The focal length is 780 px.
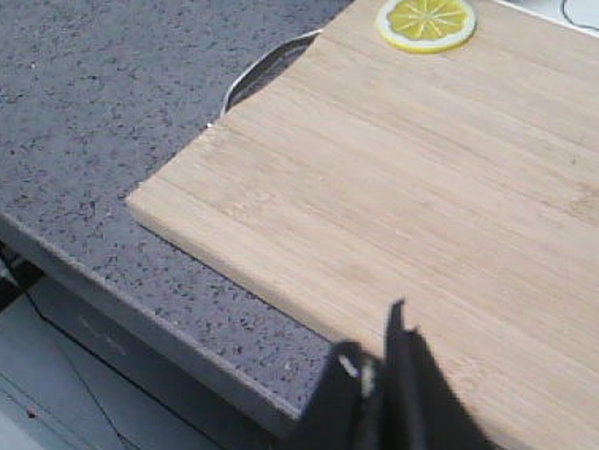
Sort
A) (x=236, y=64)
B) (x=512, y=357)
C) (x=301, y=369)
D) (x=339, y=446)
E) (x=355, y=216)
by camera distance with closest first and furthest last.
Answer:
(x=339, y=446)
(x=512, y=357)
(x=301, y=369)
(x=355, y=216)
(x=236, y=64)

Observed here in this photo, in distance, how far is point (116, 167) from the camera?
0.425 meters

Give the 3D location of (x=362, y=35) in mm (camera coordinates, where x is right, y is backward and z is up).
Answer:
(37, -451, 111)

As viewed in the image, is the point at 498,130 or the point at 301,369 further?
the point at 498,130

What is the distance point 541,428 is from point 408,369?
21.5 cm

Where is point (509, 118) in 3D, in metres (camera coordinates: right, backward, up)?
(0.109, -0.397, 0.056)

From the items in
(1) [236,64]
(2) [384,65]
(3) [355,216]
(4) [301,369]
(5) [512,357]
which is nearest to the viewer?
(5) [512,357]

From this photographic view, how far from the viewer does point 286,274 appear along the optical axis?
0.349m

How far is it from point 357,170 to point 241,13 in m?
0.175

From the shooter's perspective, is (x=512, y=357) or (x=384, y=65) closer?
(x=512, y=357)

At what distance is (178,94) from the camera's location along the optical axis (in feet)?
1.501

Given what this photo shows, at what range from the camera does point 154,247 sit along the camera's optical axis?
386mm

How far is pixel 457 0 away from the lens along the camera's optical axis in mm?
458

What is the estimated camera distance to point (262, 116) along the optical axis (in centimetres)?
41.4

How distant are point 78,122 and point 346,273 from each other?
194 millimetres

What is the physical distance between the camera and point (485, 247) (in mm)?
346

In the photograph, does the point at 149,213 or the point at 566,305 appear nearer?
the point at 566,305

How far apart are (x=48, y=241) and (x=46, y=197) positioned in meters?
0.030

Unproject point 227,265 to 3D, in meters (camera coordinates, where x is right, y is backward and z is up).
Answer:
(-0.033, -0.360, -0.018)

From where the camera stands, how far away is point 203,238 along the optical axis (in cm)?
36.8

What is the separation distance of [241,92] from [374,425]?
375 millimetres

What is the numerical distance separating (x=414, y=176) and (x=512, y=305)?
3.31 inches

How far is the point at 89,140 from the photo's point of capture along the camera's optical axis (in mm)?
440
